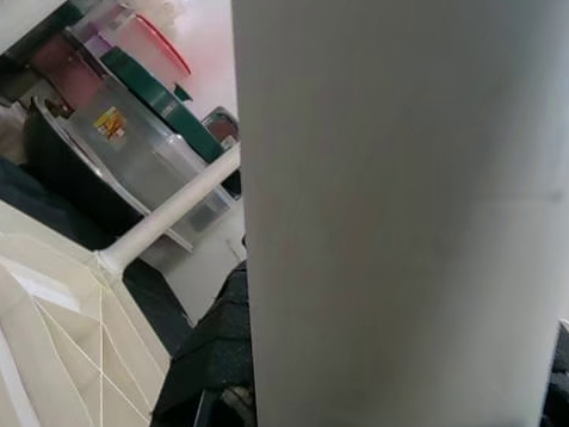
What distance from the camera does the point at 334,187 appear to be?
0.177 ft

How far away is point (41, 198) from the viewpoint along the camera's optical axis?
0.726 m

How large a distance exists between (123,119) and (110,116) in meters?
0.029

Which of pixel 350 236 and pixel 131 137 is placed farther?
pixel 131 137

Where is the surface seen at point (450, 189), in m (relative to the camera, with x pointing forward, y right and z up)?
(0.051, 0.018, 0.003)

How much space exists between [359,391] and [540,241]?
2.9 cm

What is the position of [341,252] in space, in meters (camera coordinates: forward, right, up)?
(0.056, 0.007, -0.004)

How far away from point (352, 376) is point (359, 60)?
38mm

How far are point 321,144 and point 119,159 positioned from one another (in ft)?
2.706

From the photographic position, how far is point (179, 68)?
3.443 feet

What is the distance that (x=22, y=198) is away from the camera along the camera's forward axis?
68.2 cm

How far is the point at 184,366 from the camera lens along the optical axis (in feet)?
0.231

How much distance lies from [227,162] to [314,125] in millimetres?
651

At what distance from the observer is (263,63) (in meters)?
0.055

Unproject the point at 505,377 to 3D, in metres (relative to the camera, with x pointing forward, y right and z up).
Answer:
(0.060, 0.028, -0.021)

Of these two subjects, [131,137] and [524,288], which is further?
[131,137]

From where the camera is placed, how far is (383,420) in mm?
61

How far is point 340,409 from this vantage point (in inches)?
2.46

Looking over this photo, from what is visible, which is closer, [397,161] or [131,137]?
[397,161]

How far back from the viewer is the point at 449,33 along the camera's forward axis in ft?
0.153
